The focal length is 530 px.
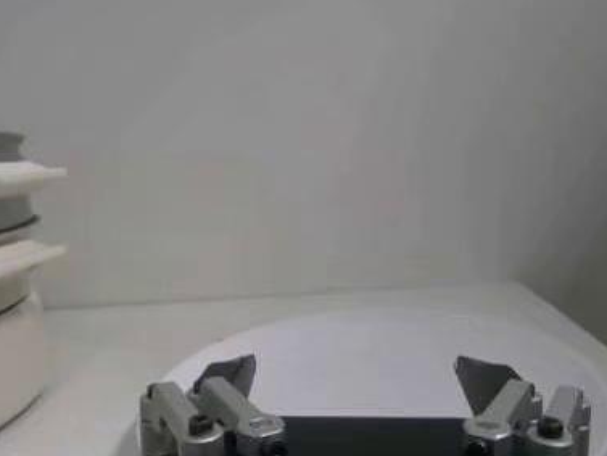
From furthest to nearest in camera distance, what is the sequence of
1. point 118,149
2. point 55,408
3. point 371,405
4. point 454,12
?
point 118,149 > point 454,12 > point 55,408 > point 371,405

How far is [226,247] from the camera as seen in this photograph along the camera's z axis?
701 millimetres

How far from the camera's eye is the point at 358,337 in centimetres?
49.7

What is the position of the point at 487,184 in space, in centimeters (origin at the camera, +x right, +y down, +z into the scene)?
(23.7, -5.6, 66.8)

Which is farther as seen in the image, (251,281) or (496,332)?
(251,281)

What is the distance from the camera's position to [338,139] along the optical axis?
2.192ft

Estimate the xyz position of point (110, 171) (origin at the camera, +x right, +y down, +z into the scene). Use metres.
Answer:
(-0.247, -0.072, 0.692)

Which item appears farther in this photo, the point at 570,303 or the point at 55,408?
the point at 570,303

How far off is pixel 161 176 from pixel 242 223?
4.66 inches

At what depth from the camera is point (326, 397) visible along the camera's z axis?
414 mm

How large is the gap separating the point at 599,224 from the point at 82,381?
0.635m

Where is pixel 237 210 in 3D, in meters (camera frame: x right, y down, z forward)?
(-0.085, -0.023, 0.691)

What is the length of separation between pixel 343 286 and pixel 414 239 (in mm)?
112

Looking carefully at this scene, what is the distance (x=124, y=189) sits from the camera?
0.694 metres

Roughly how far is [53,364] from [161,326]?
0.412 ft

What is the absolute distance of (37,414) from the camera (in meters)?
0.434

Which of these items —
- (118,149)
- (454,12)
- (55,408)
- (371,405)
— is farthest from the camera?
(118,149)

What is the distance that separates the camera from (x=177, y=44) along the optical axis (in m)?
0.660

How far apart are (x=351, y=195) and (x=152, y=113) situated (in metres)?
0.272

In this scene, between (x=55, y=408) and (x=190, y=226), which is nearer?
(x=55, y=408)

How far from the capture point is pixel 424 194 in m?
0.675

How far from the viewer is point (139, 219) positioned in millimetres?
700
